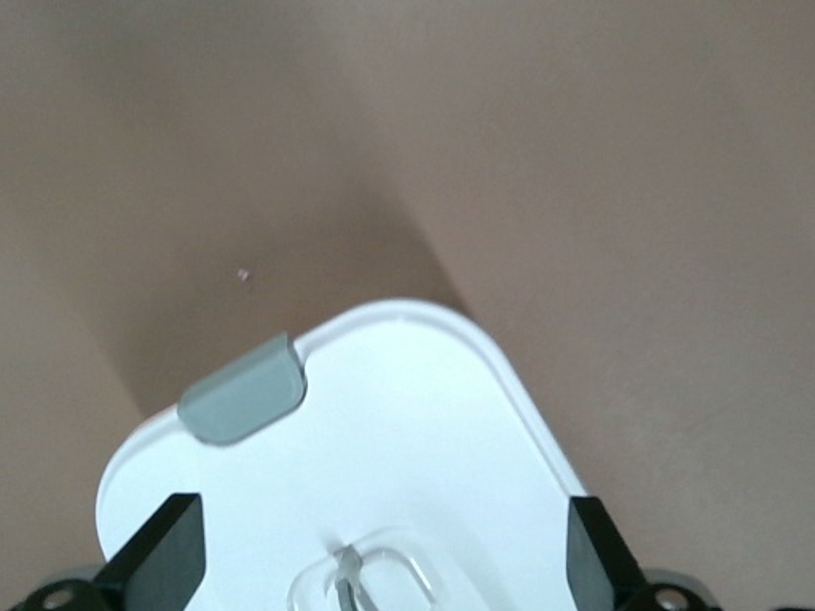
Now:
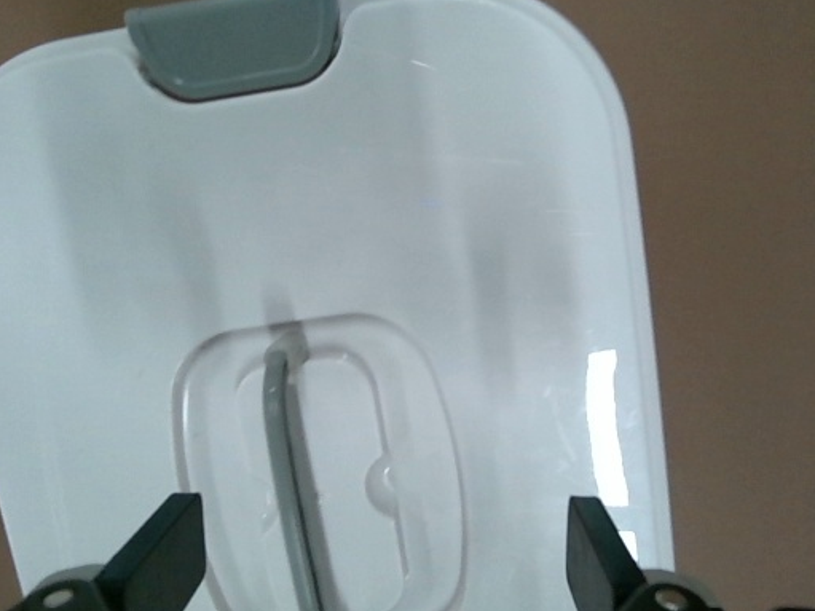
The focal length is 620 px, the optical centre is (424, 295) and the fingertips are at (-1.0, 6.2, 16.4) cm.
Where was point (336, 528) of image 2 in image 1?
out of view
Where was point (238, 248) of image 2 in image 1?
[294, 517]
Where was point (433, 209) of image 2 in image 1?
[404, 454]
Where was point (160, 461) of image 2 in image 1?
out of view
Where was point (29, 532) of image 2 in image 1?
out of view
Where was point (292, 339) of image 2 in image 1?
[348, 556]
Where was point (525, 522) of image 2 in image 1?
out of view
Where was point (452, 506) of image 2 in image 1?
out of view
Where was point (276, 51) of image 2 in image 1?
[271, 400]
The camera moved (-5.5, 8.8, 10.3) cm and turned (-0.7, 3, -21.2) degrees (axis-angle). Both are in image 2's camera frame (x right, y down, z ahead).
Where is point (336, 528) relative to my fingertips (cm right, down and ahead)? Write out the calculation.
In image 1: out of view, so can't triangulate
Estimated depth ≈ 22.2 cm
Right of the camera = (x - centre x) * depth / focal length = (336 - 424) * 22.2 / 620 = -3.2 cm
Down from the camera = (y - centre y) * depth / focal length = (528 - 295) * 22.2 / 620 = 8.3 cm
From the fingertips = (right, down, depth) - fingertips = (-3.2, 8.3, 22.2) - (-1.0, 6.2, 16.4) = (-2.2, 2.1, 5.8) cm
Between the fingers? no
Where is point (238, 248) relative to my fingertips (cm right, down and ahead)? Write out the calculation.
In image 1: (294, 517)
Lens distortion: small
Corrected for the turn = (294, 517) rotated by (0.7, -3, 21.2) degrees = (190, 443)
Shift in y = 443 - 248 = 195 px
Pixels from centre = 443 - 295 = 148 px
Depth = (focal length * move down - pixels from centre * move ahead) / shift = (620 * 8.8 - 148 * 10.3) / 195 = (5456 - 1524.4) / 195 = 3931.6 / 195 = 20.2 cm
Right of the camera = (x - centre x) * depth / focal length = (238 - 424) * 20.2 / 620 = -6.1 cm
Down from the camera = (y - centre y) * depth / focal length = (248 - 295) * 20.2 / 620 = -1.5 cm
From the fingertips = (right, down, depth) - fingertips = (-6.1, -1.5, 20.2) - (-1.0, 6.2, 16.4) = (-5.1, -7.7, 3.8) cm
Between the fingers? no
